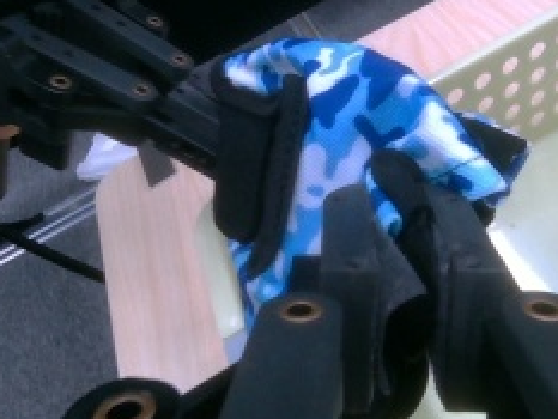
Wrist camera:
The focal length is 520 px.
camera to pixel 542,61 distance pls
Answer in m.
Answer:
Roughly 0.233 m.
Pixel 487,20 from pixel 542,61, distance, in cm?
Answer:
They're about 12.5 cm apart.
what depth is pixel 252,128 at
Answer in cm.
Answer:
Around 14.4 cm.
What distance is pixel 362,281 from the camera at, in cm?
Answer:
Maybe 7.1 cm.
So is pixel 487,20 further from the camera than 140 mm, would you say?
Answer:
Yes.
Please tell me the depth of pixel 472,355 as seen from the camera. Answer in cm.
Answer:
Estimated at 7.3 cm.
